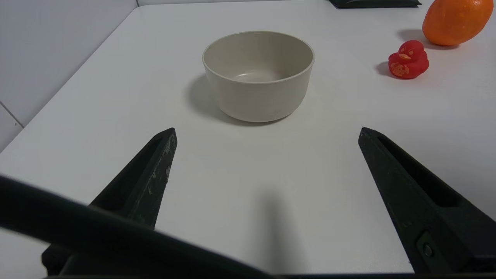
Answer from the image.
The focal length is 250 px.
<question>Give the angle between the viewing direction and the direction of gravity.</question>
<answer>~44°</answer>
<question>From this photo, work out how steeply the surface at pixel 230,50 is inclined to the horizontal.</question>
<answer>~80°</answer>
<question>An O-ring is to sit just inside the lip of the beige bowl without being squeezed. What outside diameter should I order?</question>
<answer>~10.5 cm</answer>
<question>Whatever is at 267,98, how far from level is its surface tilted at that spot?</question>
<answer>~84°</answer>
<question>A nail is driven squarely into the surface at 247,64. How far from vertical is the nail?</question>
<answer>~77°</answer>
